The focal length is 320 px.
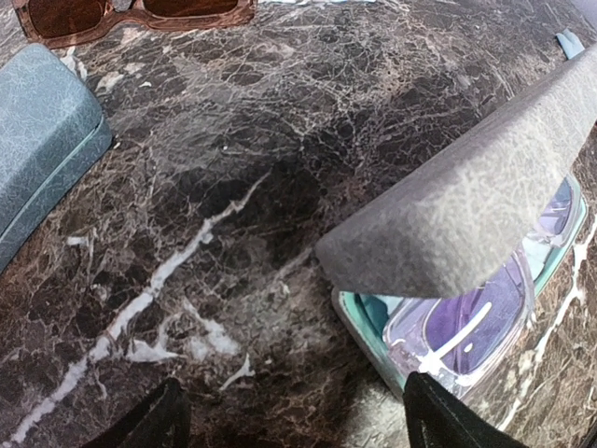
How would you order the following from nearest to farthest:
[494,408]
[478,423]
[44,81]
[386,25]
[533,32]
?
[478,423], [44,81], [494,408], [386,25], [533,32]

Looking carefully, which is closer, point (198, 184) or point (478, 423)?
point (478, 423)

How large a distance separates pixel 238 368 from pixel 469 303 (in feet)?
0.28

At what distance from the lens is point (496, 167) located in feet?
0.15

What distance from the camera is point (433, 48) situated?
6.60 inches

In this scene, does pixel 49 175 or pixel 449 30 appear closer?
pixel 49 175

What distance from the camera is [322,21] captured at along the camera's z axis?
16.1 centimetres

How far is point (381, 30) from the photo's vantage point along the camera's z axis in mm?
165

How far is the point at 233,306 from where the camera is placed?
0.381ft

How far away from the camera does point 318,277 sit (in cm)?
12.3

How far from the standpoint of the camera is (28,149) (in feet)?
0.29

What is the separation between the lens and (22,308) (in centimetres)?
10.3

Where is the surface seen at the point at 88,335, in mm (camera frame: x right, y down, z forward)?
(-81, 44, 105)

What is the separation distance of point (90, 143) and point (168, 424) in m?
0.11

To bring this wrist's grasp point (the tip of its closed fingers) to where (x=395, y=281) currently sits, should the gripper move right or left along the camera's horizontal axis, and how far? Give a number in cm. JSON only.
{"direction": "right", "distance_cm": 1.7}

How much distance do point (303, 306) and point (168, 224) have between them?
62 mm

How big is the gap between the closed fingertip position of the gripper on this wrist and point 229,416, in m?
0.03

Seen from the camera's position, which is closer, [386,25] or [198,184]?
[198,184]

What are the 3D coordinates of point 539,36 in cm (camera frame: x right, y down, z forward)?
(23.9, -18.0, 20.4)

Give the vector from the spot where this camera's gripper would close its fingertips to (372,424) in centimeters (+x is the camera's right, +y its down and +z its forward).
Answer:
(3.1, 2.6, 1.7)

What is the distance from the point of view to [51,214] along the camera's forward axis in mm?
115

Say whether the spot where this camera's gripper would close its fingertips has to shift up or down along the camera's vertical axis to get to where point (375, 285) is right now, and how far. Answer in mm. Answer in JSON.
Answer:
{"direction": "up", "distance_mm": 41}

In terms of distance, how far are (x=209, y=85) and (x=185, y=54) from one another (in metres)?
0.03

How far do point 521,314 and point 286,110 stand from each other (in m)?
0.13

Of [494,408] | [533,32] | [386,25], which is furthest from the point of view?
[533,32]

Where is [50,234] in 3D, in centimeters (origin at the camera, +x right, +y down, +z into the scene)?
(-10.5, 0.4, 11.3)
